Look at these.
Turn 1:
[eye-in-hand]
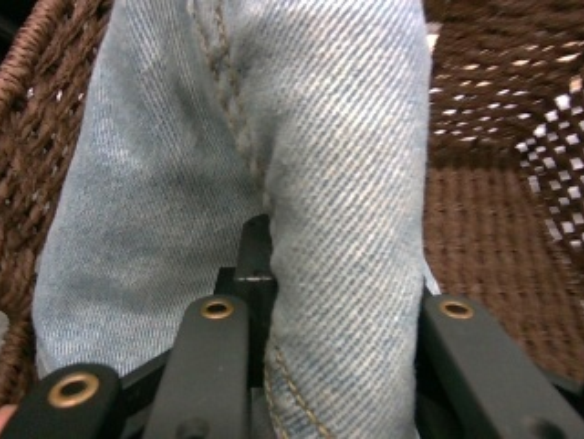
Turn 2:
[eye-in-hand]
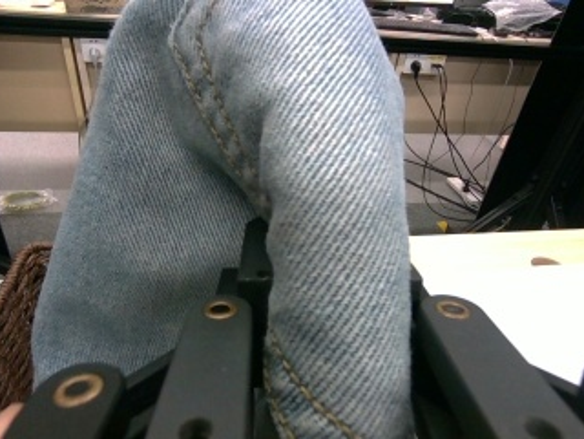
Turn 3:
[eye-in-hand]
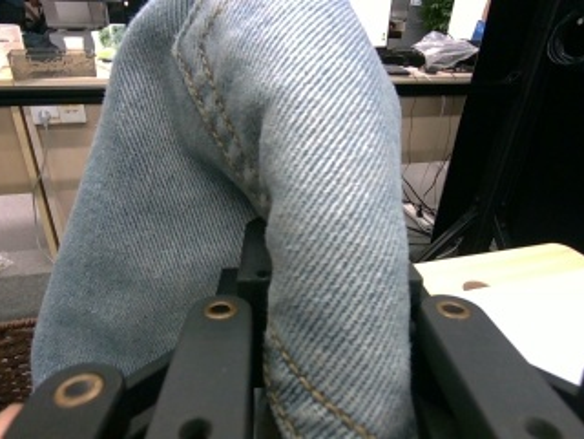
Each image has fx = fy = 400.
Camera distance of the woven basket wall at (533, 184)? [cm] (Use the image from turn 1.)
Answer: From the lens, the woven basket wall at (533, 184) is about 25.2 centimeters away.
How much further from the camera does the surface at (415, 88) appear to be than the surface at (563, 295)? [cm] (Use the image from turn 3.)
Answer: Measured from the camera, the surface at (415, 88) sits behind the surface at (563, 295) by 68.7 centimeters.
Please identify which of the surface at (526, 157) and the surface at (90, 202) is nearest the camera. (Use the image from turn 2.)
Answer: Of the surface at (526, 157) and the surface at (90, 202), the one in front from the camera's view is the surface at (90, 202).
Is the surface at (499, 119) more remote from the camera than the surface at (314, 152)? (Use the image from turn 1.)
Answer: yes
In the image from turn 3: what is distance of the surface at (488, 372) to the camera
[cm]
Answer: The camera is separated from the surface at (488, 372) by 6.0 centimeters.
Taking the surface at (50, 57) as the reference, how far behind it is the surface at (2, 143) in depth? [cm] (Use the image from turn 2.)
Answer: Relative to the camera, the surface at (2, 143) is deeper than the surface at (50, 57) by 42.5 centimeters.
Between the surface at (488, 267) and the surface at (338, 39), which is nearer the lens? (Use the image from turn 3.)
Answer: Between the surface at (338, 39) and the surface at (488, 267), the one more in the foreground is the surface at (338, 39).
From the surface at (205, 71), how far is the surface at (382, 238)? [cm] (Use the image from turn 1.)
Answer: The direct distance between the surface at (205, 71) and the surface at (382, 238) works out to 5.1 centimeters.
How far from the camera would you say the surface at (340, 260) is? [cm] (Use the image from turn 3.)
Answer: Looking through the camera, the surface at (340, 260) is about 6.7 centimeters away.
